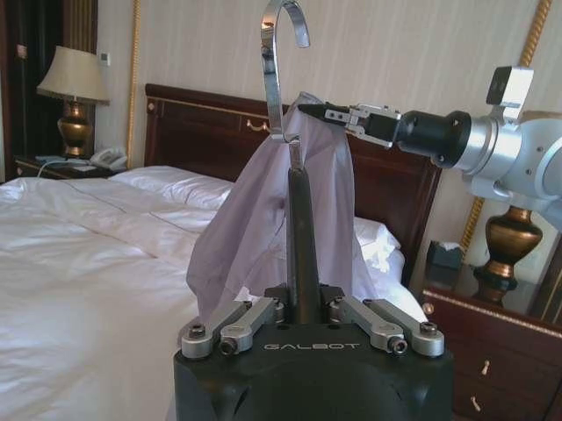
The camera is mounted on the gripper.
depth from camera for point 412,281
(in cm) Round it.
approximately 188 centimetres
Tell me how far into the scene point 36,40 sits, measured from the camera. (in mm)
approximately 3112 millimetres
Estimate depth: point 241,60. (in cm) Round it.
approximately 211 centimetres
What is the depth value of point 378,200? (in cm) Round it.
approximately 188 centimetres
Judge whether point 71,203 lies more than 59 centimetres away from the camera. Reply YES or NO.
YES
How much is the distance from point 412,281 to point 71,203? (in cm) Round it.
approximately 169 centimetres
